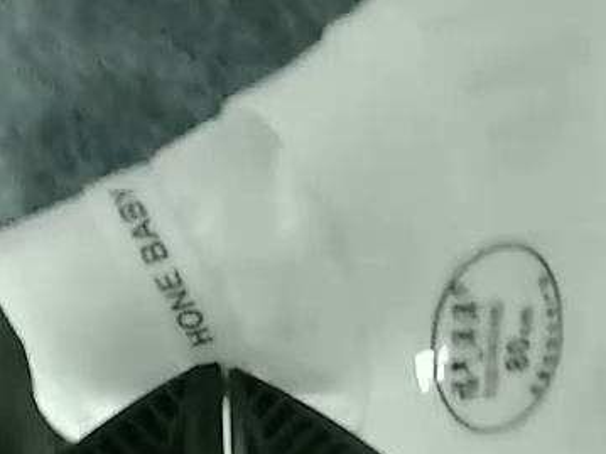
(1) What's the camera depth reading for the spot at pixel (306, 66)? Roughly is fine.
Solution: The camera is 125 mm from the spot at pixel (306, 66).
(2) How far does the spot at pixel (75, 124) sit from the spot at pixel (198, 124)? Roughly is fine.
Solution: Close to 22 mm.
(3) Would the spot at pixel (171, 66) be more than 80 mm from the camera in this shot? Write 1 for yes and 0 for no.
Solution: 1
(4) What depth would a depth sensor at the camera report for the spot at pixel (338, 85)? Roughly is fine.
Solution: Looks like 124 mm.
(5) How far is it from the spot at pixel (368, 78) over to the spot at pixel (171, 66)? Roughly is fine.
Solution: About 33 mm apart.
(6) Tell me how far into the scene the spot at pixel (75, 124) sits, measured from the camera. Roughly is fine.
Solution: Close to 131 mm.
